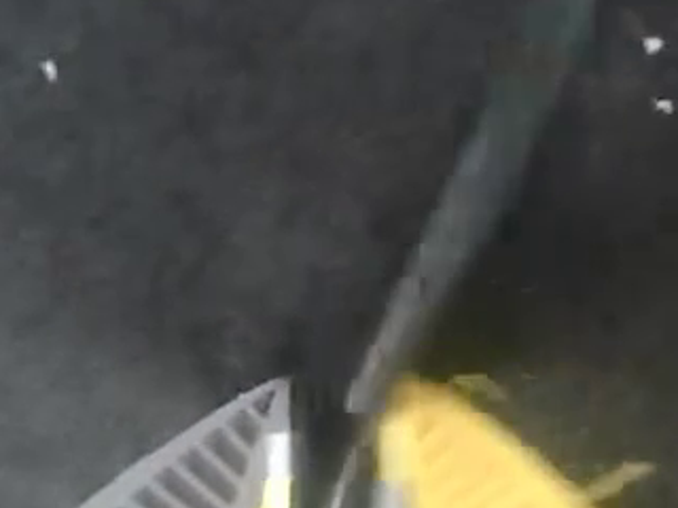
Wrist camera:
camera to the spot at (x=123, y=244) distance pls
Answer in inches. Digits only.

5.3

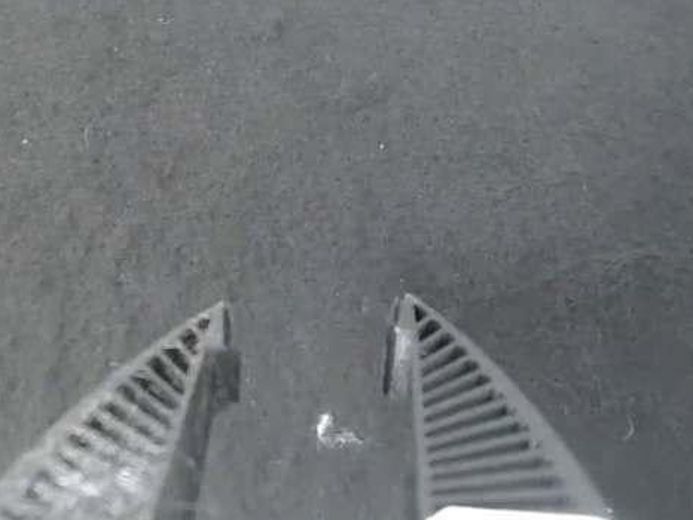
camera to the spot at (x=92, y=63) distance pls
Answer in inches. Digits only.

9.4

